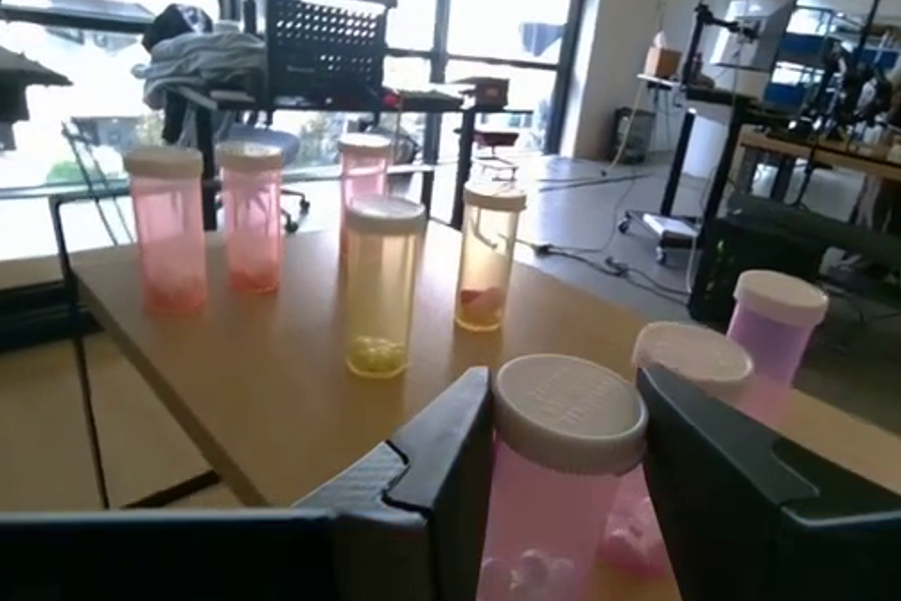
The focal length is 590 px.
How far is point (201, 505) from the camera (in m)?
0.330
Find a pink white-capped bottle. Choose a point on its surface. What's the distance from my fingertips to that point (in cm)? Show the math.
Where the fingertips would meet: pixel (574, 390), depth ≈ 10.9 cm
Pink white-capped bottle: pixel (783, 305), depth ≈ 16.8 cm
Ahead = object depth - fingertip depth = 16.8 - 10.9 = 5.9 cm
Right of the fingertips ≈ 6.6 cm
Down from the fingertips ≈ -1.4 cm
Distance = √(ahead² + right² + down²) = √(5.9² + 6.6² + (-1.4)²) = 9.0 cm
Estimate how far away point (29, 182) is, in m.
2.881
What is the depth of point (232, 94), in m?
2.056
